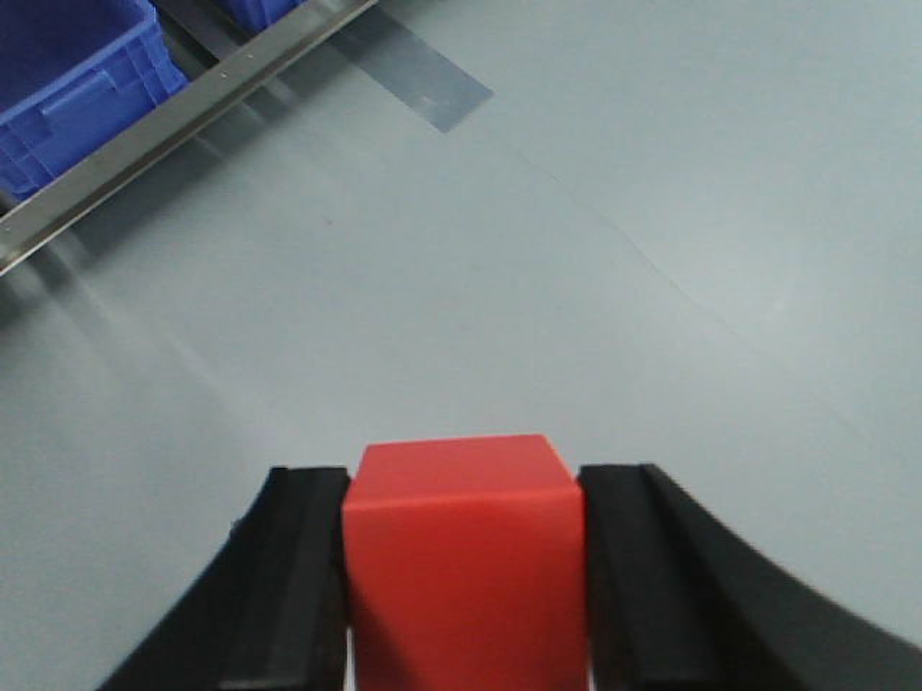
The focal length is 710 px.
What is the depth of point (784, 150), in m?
1.37
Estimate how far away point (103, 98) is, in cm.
130.0
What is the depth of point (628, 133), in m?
1.39
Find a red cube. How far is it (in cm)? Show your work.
Position in the image: (466, 543)
Opposite edges: (347, 568), (582, 562)
Span in the image = sqrt((582 - 347)**2 + (568 - 562)**2) = 235 px
Actual span ~ 3.5 cm
Distance from the camera = focal length * actual span / span in the image = 710 * 3.5 / 235 = 10.6 cm
